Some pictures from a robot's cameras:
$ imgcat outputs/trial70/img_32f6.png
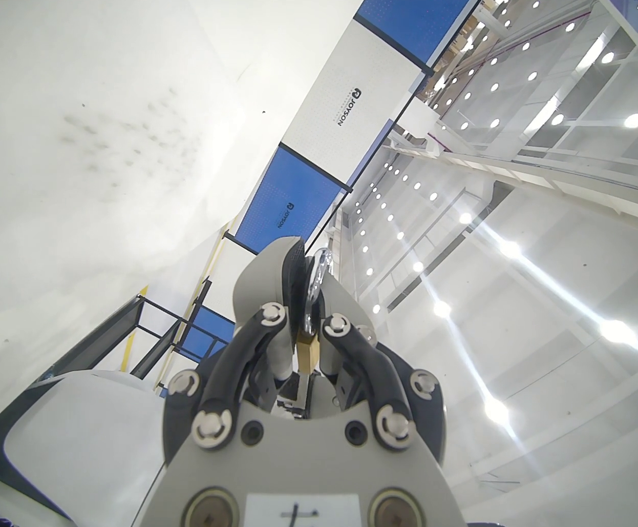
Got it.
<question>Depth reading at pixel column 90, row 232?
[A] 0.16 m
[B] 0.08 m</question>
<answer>A</answer>
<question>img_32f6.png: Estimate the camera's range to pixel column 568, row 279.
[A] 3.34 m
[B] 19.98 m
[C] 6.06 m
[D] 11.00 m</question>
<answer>C</answer>
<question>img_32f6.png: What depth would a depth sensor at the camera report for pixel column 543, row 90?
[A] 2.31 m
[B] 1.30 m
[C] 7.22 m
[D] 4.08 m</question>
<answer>C</answer>
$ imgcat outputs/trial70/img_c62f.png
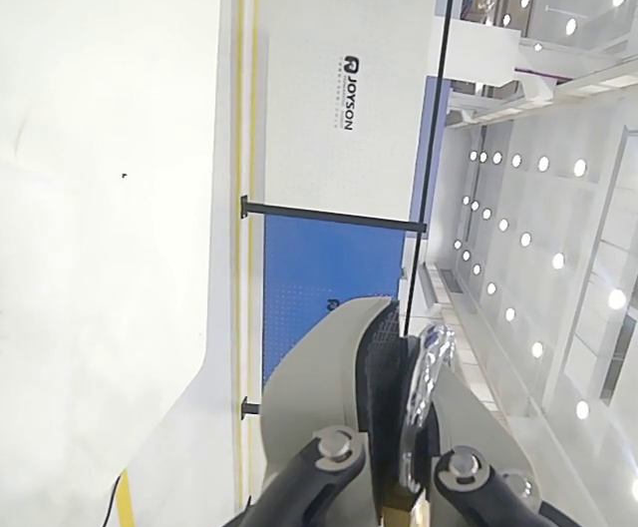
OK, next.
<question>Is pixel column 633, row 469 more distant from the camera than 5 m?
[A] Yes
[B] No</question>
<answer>A</answer>
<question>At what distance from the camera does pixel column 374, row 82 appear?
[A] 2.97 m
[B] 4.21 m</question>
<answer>A</answer>
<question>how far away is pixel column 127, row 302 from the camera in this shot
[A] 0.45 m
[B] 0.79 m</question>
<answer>A</answer>
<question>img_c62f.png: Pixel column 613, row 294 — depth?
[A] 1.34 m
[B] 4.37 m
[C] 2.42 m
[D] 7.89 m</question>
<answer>D</answer>
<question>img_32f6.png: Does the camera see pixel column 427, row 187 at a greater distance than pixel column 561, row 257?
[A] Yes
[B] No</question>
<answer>A</answer>
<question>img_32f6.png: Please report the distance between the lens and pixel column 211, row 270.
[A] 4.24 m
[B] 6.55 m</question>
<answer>A</answer>
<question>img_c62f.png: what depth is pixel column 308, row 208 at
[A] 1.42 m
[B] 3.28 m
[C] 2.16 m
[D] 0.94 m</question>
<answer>B</answer>
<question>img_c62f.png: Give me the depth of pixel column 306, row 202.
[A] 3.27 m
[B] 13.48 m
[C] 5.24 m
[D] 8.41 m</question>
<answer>A</answer>
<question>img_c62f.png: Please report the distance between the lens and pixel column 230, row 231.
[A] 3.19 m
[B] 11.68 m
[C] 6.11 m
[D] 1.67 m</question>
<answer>A</answer>
